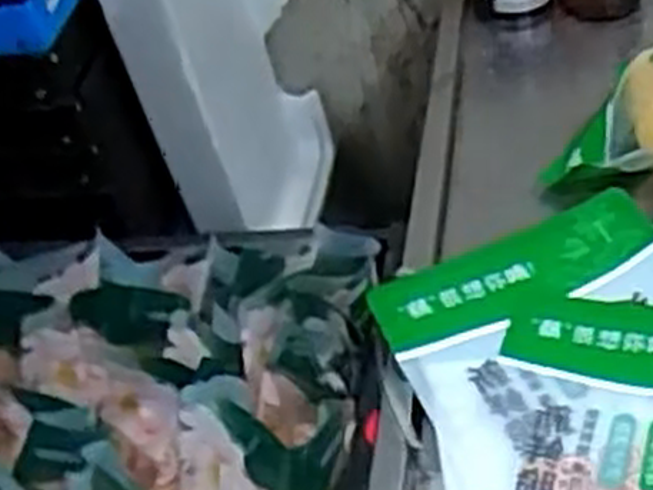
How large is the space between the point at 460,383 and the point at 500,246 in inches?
4.58

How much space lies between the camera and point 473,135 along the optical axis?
1030 mm

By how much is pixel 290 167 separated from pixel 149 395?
1.731ft

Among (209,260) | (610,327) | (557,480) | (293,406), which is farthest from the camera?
(209,260)

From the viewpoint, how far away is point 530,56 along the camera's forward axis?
1047 millimetres

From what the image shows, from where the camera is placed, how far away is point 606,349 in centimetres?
67.2

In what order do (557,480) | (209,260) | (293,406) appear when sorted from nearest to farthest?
(557,480)
(293,406)
(209,260)

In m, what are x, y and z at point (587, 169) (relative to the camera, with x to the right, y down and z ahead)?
(0.201, -0.060, 0.823)

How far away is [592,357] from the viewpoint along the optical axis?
0.670 m

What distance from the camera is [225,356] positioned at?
0.779 meters

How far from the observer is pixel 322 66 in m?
1.235

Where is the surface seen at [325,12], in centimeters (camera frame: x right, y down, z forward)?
(0.3, -25.2, 121.5)

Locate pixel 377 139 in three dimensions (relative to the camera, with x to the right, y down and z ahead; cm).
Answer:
(6.4, -12.6, 132.0)

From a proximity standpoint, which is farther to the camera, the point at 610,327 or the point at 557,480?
the point at 610,327

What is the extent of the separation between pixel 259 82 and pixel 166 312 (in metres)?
0.516

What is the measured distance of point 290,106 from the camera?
1281 mm

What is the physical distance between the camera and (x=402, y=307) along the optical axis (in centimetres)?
72.0

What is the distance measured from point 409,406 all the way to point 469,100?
16.38 inches

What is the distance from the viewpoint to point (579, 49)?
3.440 feet

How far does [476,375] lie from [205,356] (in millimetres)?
206

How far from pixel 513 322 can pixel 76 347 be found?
31.3cm

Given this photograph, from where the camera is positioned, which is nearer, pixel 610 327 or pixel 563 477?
pixel 563 477
